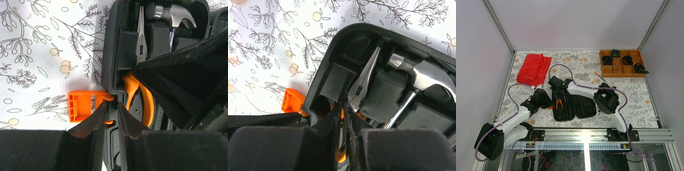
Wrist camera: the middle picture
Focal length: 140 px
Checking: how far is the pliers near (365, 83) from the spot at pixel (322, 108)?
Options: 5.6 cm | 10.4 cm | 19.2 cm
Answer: 5.6 cm
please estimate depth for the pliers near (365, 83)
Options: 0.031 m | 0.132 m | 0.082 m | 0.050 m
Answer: 0.132 m
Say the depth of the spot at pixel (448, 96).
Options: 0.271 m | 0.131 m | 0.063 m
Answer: 0.131 m
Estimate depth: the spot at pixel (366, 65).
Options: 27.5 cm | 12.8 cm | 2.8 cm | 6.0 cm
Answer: 12.8 cm
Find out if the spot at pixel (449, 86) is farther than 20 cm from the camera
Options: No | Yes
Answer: No
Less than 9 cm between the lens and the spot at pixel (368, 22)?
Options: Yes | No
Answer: No
